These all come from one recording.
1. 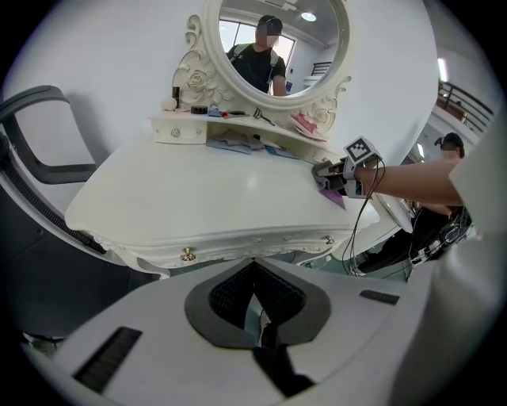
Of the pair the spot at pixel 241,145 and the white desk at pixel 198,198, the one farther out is the spot at pixel 241,145.
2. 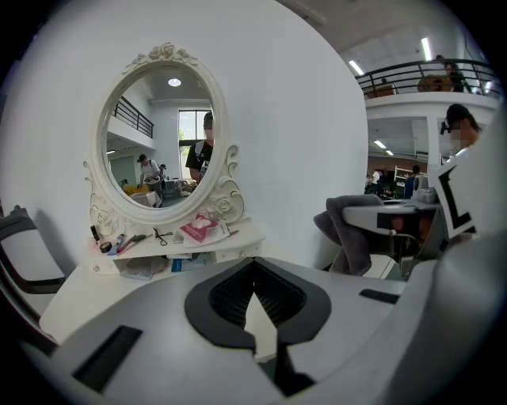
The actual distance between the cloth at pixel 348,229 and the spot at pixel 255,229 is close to 0.354 m.
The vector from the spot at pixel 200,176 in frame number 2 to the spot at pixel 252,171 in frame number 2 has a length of 0.217 m.
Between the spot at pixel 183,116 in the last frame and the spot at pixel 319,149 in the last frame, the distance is 0.705 m.
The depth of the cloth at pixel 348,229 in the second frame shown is 0.139 m.
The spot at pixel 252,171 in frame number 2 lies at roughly 0.508 m from the camera.
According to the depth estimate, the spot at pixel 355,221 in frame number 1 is 0.291 m from the camera.
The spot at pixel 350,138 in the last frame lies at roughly 0.732 m from the camera.
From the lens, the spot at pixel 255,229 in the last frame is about 0.462 m away.
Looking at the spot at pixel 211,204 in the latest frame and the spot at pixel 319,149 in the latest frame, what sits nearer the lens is the spot at pixel 211,204 in the latest frame.
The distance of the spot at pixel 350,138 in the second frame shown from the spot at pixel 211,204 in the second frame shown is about 1.103 m.
